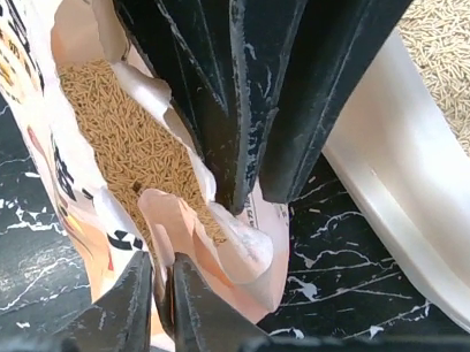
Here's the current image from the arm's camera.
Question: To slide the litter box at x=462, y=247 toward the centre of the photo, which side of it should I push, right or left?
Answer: Right.

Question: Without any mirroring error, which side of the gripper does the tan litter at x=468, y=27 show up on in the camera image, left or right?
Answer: Right.

